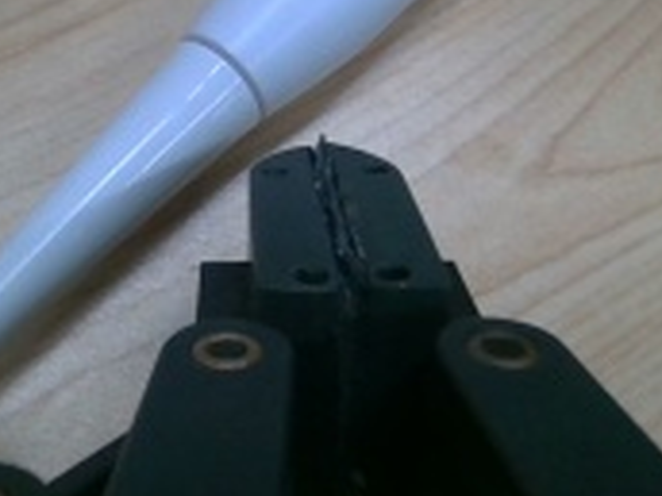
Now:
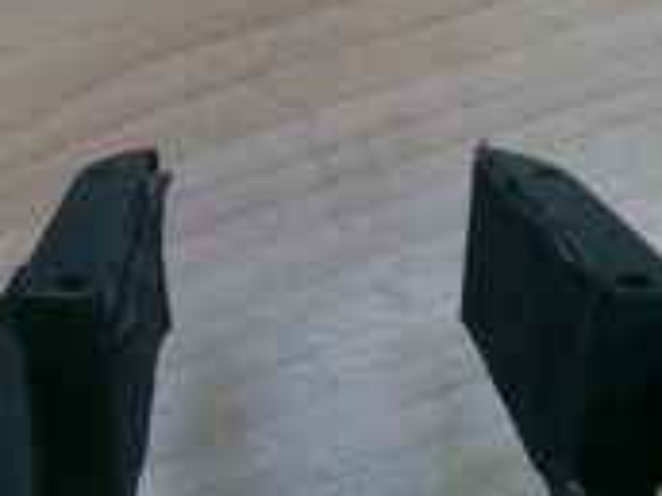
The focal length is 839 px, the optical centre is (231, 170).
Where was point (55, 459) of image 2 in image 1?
on the gripper
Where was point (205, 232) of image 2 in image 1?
out of view
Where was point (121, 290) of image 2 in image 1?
on the gripper
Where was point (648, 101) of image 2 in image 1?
out of view
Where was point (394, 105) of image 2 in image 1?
out of view
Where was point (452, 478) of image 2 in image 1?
out of view
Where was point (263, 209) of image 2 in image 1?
out of view
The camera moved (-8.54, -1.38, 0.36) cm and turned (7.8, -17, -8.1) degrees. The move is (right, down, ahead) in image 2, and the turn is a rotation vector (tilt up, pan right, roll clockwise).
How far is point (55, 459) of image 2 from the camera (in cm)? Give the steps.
Match in image 1: it moves with the camera, so can't triangulate
Depth ≈ 7.7 cm
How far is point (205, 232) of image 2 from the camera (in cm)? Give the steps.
Match in image 1: out of view, so can't triangulate
Depth ≈ 14.3 cm
